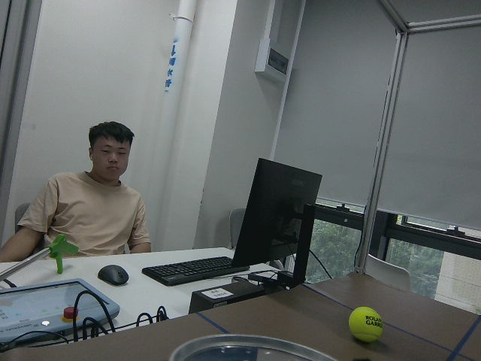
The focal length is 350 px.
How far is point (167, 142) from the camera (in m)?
2.52
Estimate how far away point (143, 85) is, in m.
2.60
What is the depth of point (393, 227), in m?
2.59
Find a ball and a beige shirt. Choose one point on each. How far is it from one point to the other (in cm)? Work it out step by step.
Ball: at (364, 320), depth: about 70.2 cm
Beige shirt: at (99, 217), depth: about 158.1 cm
Gap in the image plane: about 89.7 cm
Depth gap = 158.1 - 70.2 = 87.9 cm
Distance = sqrt(gap in the image plane^2 + depth gap^2) = sqrt(89.7^2 + 87.9^2) = 125.6 cm
